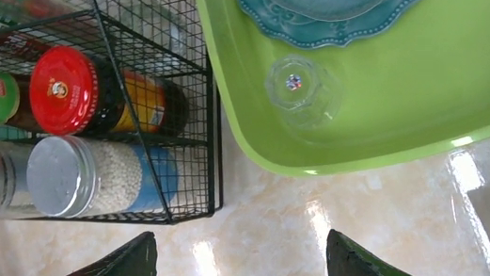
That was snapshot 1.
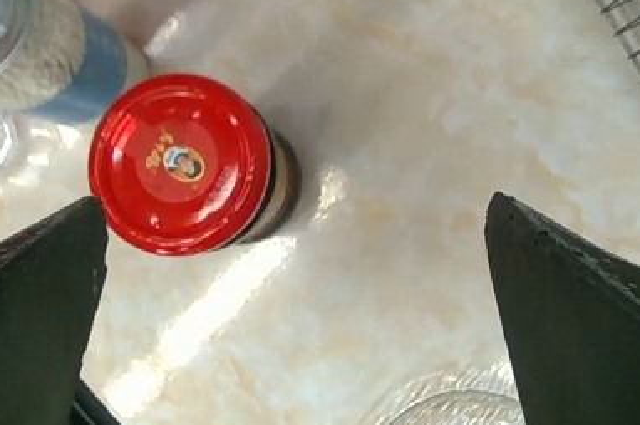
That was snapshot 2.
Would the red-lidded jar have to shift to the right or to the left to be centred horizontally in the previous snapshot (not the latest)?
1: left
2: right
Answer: 2
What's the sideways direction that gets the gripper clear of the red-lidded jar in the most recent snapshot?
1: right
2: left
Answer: 1
